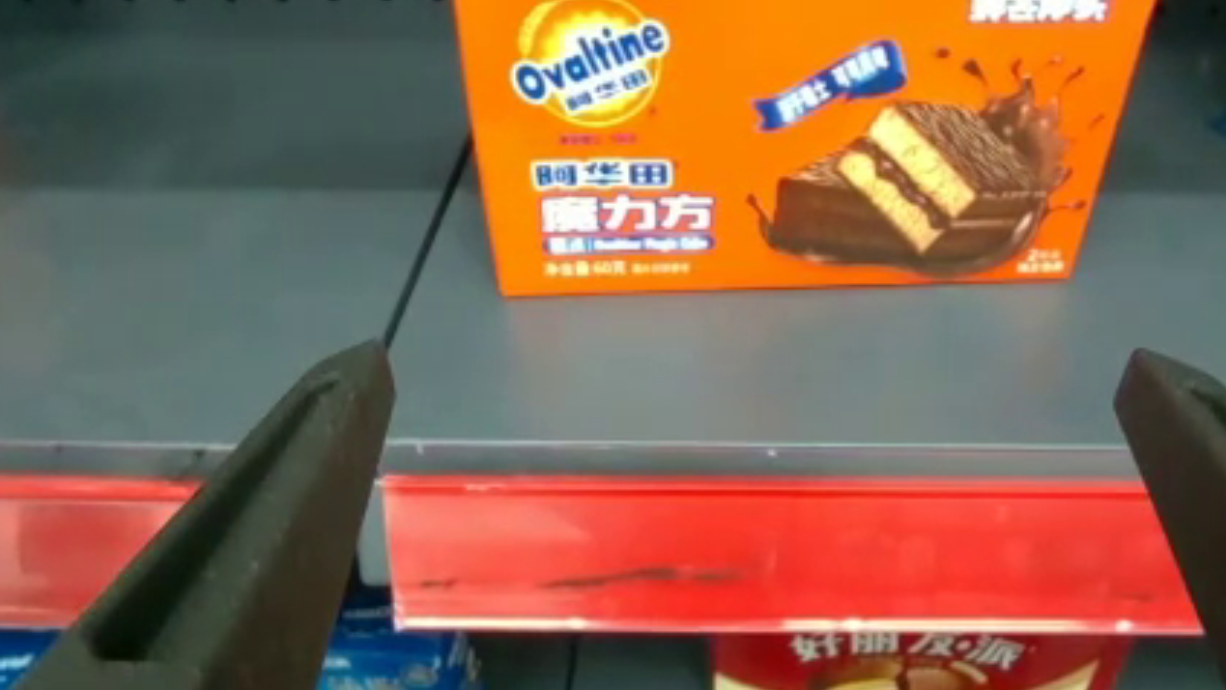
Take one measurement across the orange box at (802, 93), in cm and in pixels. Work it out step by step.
Actual size ~ 21.1 cm
Endpoints: (470, 100), (1125, 88)
Apparent size = sqrt((1125 - 470)**2 + (100 - 88)**2) = 655 px
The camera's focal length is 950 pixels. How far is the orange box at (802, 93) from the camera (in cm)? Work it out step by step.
Depth = focal length * actual size / apparent size = 950 * 21.1 / 655 = 30.6 cm
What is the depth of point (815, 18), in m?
0.29
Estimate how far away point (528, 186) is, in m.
0.31
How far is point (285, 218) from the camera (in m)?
0.34
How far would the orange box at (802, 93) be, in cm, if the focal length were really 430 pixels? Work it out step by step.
Depth = focal length * actual size / apparent size = 430 * 21.1 / 655 = 13.9 cm
